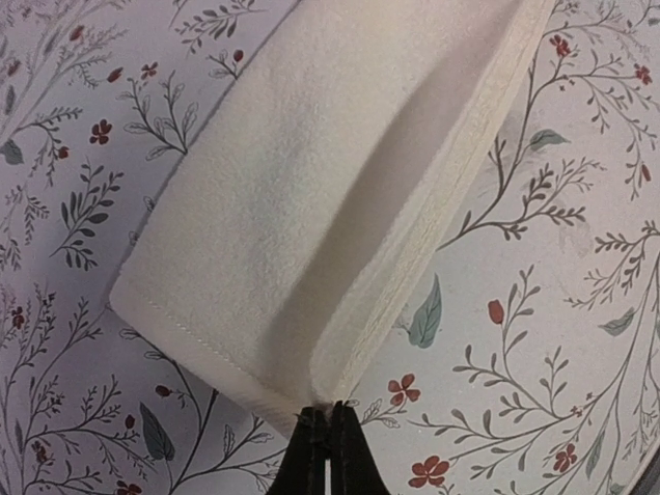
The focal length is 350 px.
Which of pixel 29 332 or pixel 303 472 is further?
pixel 29 332

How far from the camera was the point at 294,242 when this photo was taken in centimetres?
14.8

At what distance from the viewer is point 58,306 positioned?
158 mm

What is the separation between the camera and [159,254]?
15.4cm

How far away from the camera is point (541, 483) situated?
0.442ft

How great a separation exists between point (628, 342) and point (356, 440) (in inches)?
6.63

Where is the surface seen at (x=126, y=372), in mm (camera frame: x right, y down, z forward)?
(-104, 64, 152)

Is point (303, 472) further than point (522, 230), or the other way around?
point (522, 230)

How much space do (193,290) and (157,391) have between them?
0.06 meters

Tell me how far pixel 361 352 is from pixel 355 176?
0.243 feet

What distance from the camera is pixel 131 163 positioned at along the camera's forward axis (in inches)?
6.44

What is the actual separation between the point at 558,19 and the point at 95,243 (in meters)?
0.31

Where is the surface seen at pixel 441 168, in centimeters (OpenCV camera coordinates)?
(4.9, -3.4, 14.7)

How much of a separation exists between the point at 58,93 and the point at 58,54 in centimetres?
4.1

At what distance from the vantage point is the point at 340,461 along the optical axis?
0.221ft

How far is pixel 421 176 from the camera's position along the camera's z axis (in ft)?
0.48

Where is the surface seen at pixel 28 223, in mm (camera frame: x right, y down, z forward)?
(-188, -14, 165)

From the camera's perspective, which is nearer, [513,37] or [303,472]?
[303,472]

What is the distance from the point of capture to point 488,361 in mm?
144

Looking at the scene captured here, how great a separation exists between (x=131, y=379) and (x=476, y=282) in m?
0.17

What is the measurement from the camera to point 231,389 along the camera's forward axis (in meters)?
0.14
